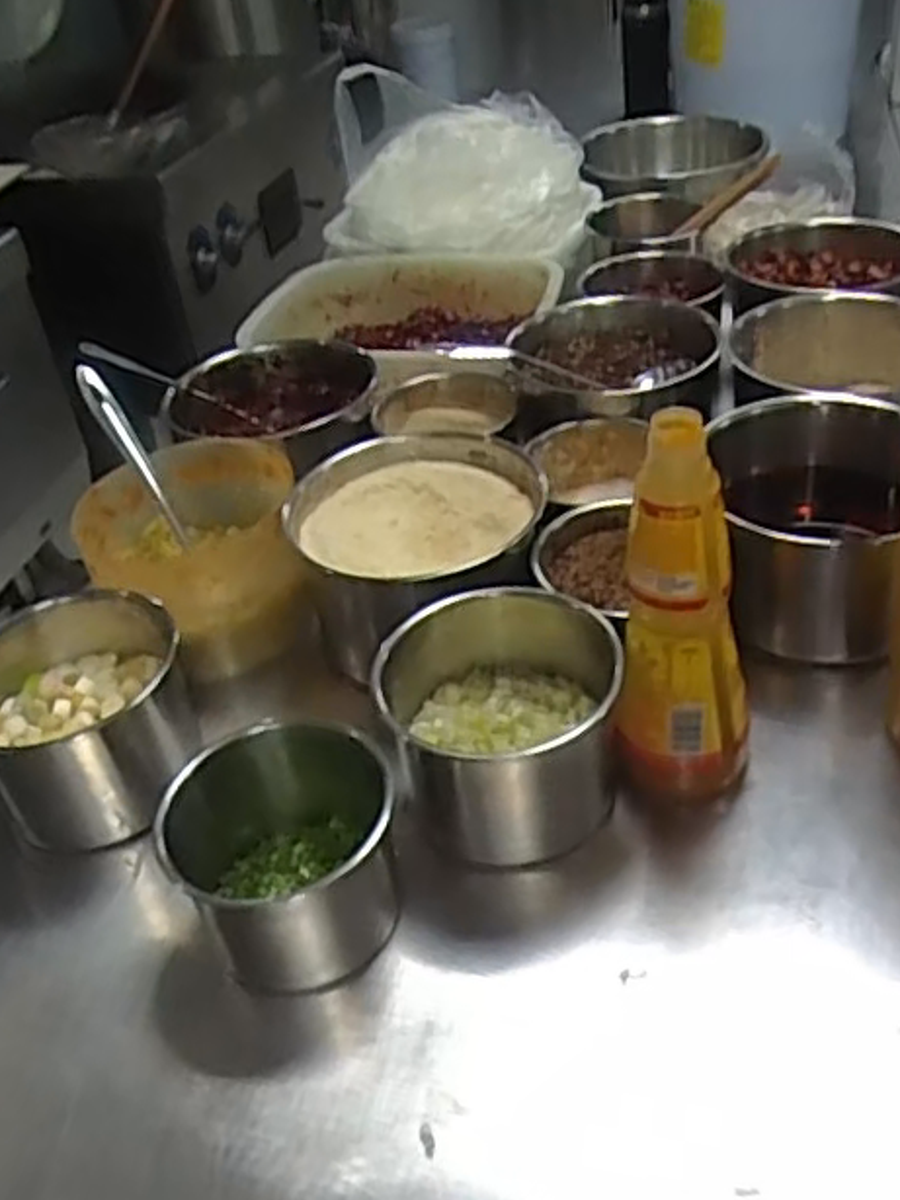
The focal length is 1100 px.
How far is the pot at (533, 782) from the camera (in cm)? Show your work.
Edge pixels: (497, 586), (495, 869)
Actual size ≈ 18.3 cm
Apparent size = √((497 − 495)² + (869 − 586)²) = 283 px
Depth = focal length × actual size / apparent size = 1100 × 18.3 / 283 = 71.1 cm
